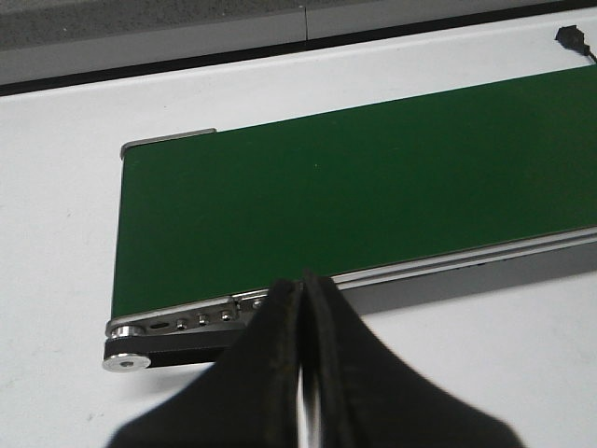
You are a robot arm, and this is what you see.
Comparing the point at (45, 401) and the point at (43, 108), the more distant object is the point at (43, 108).
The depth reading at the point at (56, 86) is 544 mm.
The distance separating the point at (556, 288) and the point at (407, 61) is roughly 295 mm.
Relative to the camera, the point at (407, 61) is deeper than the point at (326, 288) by 422 mm.
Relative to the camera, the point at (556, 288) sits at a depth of 353 mm.
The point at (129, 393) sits 329 mm from the camera.
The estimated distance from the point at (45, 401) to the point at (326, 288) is 315 mm.
